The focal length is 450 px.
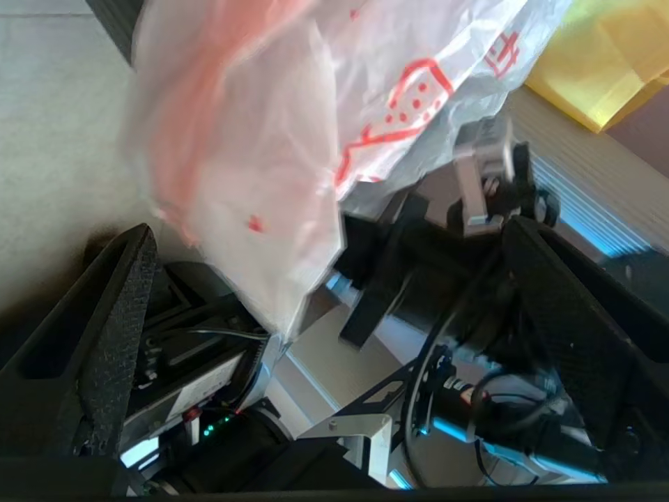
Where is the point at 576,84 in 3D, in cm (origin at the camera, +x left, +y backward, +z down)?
(-37.2, -74.1, -25.7)

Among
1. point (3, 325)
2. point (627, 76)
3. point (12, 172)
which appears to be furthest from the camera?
point (627, 76)

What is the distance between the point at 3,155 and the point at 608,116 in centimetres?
79.4

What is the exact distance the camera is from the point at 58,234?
0.529m

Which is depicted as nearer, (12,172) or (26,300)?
(12,172)

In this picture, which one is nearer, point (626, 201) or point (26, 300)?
point (26, 300)

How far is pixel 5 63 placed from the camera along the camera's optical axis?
35.9 cm

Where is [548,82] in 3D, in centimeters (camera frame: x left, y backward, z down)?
(-34.5, -77.4, -27.4)

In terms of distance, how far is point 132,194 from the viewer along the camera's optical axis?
0.579 metres

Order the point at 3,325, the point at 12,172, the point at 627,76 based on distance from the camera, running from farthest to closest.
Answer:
the point at 627,76 > the point at 3,325 > the point at 12,172

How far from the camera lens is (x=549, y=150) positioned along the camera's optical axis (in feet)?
2.605

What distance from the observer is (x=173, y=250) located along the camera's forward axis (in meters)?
0.730

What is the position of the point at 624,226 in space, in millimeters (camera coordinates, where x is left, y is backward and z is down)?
(-438, -735, -38)

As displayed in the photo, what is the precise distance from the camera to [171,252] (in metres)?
0.727

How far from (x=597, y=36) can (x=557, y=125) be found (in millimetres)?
140

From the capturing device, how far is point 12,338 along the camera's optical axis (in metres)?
0.526

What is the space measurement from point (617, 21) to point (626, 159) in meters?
0.207

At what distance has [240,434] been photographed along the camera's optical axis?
2.031ft

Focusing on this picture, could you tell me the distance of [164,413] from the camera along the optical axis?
1.650 feet

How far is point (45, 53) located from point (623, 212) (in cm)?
78.8

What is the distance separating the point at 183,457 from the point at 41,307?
28.2cm

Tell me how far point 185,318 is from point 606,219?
0.651 m

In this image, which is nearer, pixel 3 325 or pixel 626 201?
pixel 3 325
